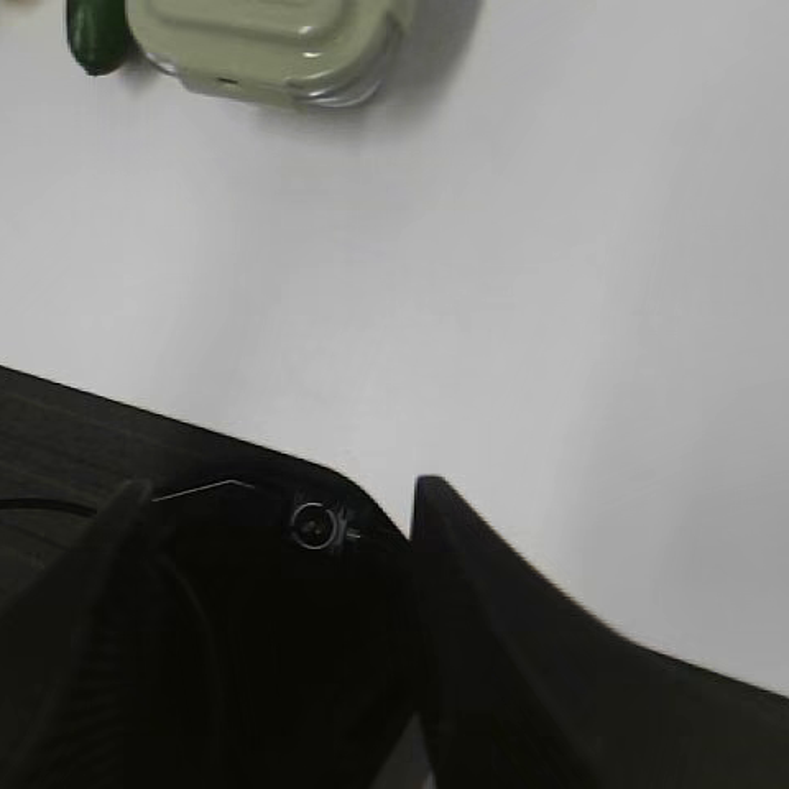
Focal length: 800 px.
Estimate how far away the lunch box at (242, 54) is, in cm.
28.7
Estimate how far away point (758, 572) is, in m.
0.263
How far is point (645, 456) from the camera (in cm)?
27.7
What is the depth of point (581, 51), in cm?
29.3
